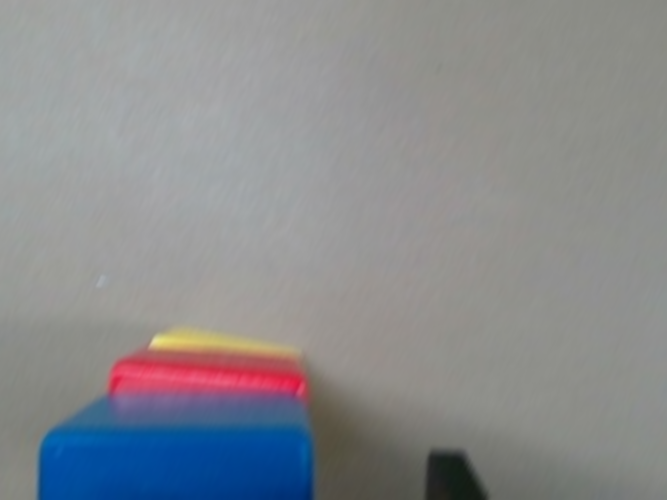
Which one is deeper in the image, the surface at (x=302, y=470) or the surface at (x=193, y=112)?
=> surface at (x=193, y=112)
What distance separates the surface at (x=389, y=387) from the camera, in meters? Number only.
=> 0.287
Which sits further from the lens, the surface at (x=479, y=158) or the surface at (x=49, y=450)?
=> surface at (x=479, y=158)
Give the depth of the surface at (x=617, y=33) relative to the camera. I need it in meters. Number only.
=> 0.298
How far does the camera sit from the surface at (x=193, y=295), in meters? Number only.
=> 0.283
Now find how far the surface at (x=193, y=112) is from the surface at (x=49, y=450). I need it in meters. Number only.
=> 0.169
